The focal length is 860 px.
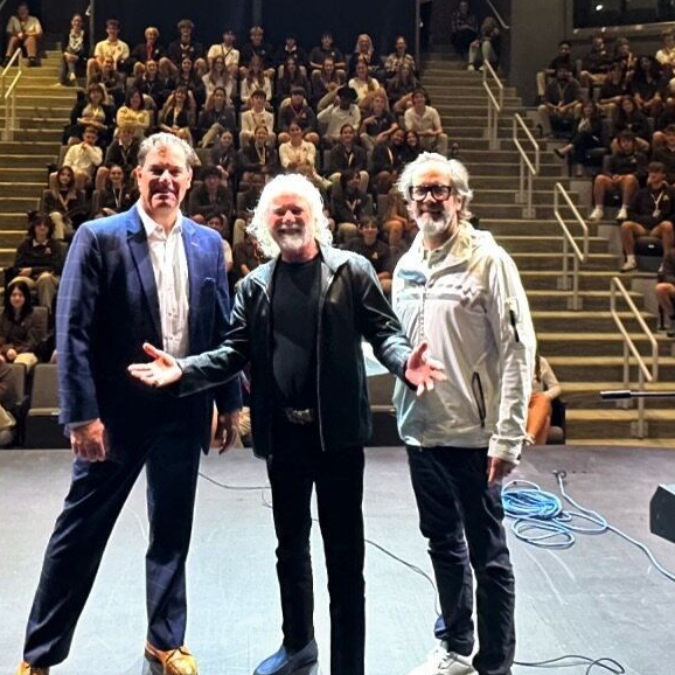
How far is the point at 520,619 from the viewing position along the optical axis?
3.51 m

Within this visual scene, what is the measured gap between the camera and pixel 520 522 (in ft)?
14.5

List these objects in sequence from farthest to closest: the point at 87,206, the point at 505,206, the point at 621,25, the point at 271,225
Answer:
the point at 621,25 > the point at 505,206 > the point at 87,206 > the point at 271,225

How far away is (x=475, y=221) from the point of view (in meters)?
8.57

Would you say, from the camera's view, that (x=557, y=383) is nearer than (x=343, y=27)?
Yes

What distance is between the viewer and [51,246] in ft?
23.5

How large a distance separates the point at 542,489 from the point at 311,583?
225cm

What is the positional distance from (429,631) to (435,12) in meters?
13.9

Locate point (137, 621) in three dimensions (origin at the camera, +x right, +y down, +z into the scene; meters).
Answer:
(-0.74, 0.99, 3.39)

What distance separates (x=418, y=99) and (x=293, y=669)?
7839mm

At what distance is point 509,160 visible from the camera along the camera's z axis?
10.2 m

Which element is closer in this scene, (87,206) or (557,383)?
(557,383)

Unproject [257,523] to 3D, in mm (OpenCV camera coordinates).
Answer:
(-388, 838, 4349)

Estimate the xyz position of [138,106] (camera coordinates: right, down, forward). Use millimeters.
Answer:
(-2274, -2642, 9406)

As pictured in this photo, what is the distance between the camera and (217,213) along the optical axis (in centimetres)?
768

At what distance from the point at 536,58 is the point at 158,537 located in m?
12.0

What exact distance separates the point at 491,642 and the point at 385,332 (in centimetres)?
93

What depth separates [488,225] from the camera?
344 inches

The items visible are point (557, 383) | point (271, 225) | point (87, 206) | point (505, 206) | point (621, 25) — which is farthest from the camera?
point (621, 25)

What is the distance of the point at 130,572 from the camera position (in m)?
3.80

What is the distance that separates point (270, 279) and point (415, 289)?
1.55ft

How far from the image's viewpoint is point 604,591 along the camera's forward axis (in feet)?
12.3
